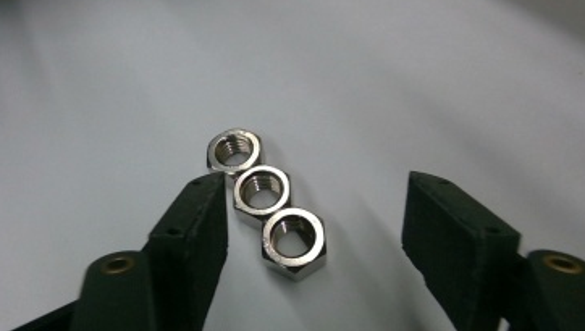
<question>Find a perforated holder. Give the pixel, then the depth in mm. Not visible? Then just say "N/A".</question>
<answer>N/A</answer>
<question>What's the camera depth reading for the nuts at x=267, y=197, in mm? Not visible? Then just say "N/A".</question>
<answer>The z-distance from the camera to the nuts at x=267, y=197 is 135 mm.</answer>
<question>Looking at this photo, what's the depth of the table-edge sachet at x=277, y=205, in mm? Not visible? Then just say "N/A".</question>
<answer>N/A</answer>
